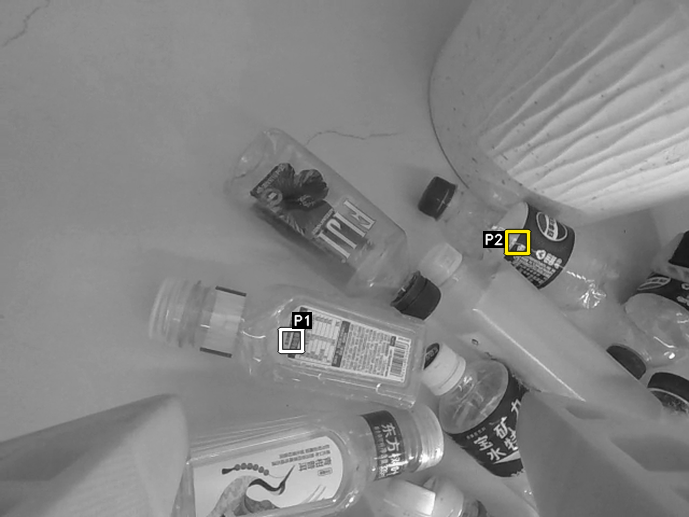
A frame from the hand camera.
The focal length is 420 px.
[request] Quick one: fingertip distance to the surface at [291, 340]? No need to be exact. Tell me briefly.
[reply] Close to 15 cm.
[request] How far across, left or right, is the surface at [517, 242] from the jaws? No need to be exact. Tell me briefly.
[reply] Best guess: 12 cm to the right.
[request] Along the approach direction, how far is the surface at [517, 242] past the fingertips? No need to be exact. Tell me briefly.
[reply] Around 21 cm forward.
